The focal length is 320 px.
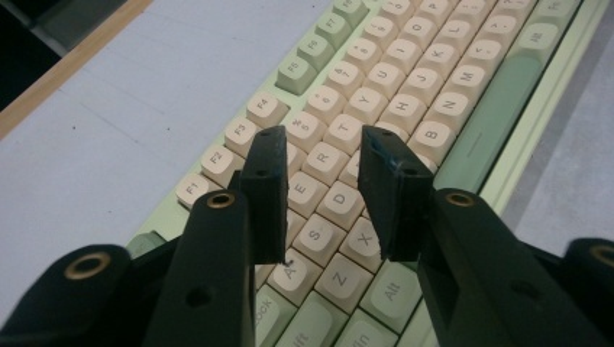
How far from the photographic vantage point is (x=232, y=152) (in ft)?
0.52

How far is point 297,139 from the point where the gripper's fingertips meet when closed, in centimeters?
5.1

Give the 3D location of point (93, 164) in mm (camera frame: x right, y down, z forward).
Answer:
(-167, -8, 244)

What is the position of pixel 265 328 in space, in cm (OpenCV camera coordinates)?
(-1.6, 6.0, 12.1)

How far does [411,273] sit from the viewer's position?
0.12 m

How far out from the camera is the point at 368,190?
103mm

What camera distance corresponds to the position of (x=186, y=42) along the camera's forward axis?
29.1cm

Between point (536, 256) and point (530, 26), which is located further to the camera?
point (530, 26)

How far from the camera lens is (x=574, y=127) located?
15.5cm

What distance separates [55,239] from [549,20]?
32.6 centimetres

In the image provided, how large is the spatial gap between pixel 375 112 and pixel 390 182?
0.08 meters

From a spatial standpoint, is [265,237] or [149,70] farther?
[149,70]

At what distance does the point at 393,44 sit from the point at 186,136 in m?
0.15

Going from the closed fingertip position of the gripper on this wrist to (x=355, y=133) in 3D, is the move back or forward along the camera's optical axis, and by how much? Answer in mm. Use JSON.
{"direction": "forward", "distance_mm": 45}

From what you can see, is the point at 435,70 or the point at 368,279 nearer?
the point at 368,279

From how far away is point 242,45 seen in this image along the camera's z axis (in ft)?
0.87

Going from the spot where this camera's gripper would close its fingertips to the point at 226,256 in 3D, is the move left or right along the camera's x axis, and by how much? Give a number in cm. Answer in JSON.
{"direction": "left", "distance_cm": 2.0}

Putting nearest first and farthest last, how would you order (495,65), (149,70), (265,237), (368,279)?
(265,237) < (368,279) < (495,65) < (149,70)

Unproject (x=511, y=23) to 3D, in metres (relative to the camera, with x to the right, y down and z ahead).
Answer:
(0.104, -0.077, 0.159)

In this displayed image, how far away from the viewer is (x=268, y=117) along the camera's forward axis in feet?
0.55

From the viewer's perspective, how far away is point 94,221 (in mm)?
214

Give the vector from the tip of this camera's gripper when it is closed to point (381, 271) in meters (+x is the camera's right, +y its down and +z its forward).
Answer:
(0.024, 0.043, 0.016)

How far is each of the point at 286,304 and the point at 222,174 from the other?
0.226 ft

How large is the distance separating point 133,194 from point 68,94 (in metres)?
0.17

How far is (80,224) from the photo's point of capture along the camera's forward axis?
0.709 ft

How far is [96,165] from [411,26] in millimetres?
244

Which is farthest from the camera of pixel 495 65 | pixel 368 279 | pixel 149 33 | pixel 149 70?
pixel 149 33
